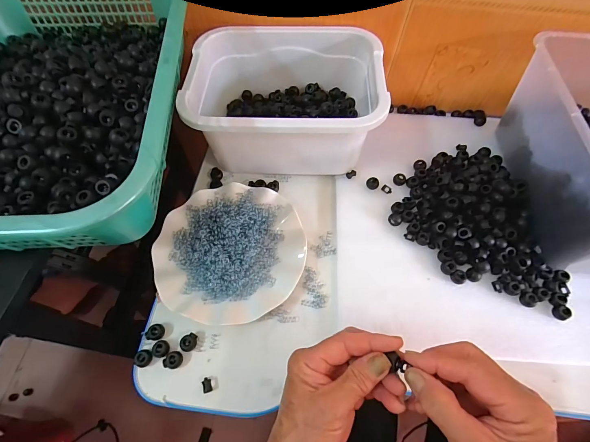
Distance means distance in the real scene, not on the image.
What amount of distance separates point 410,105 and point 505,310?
0.355m

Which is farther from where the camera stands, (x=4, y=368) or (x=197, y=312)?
(x=4, y=368)

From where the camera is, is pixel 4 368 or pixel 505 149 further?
pixel 4 368

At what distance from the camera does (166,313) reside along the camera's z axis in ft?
1.191

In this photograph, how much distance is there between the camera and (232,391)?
13.04 inches

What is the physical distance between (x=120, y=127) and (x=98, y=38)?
0.212 m

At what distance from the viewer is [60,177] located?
0.288m

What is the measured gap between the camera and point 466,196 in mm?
398

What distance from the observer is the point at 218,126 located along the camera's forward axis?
34.6 cm

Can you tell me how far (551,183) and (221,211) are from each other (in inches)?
15.83

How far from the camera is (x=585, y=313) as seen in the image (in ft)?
1.197

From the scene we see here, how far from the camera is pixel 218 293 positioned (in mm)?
360

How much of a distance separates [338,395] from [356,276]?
0.164 meters

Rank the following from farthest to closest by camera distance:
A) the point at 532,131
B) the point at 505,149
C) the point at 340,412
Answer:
1. the point at 505,149
2. the point at 532,131
3. the point at 340,412

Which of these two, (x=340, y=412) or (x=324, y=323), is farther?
(x=324, y=323)

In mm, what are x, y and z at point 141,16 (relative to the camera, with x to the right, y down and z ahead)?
(-212, -284, 426)

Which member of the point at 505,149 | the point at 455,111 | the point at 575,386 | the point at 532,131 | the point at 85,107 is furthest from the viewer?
the point at 455,111

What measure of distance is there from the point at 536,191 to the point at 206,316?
0.436 m

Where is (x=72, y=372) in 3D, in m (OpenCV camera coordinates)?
(-0.664, 0.453, 0.918)

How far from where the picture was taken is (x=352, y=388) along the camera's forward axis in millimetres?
240

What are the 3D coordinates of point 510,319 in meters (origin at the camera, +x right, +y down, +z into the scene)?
(0.256, 0.116, 0.365)

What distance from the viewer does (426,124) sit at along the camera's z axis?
0.509m

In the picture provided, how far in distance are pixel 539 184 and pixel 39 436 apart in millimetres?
1150
